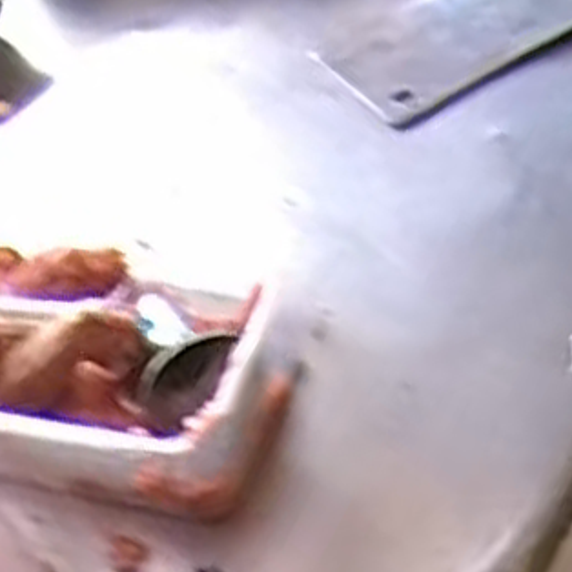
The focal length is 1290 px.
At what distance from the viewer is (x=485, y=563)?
536 mm

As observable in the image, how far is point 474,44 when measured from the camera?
0.752 m

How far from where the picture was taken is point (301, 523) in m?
0.566

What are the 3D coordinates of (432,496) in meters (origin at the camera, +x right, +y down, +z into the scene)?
(0.064, 0.091, 0.569)

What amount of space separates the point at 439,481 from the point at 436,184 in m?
0.173

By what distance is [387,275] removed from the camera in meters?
0.642

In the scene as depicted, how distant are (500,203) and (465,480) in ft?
0.539

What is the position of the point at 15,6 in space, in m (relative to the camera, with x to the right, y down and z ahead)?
(-0.173, -0.179, 0.830)

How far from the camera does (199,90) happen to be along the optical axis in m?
0.742

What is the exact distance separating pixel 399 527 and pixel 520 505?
5.4cm

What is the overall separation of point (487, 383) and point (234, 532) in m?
0.133

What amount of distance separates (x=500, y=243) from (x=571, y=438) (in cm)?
12.3

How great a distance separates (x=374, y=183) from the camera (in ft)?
2.213

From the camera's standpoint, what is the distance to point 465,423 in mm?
585

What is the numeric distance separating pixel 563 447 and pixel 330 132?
0.233m

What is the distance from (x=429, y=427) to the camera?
1.927 feet

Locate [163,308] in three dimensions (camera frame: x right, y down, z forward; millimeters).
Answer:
(-56, 10, 605)

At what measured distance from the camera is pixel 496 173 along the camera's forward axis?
67.8 centimetres
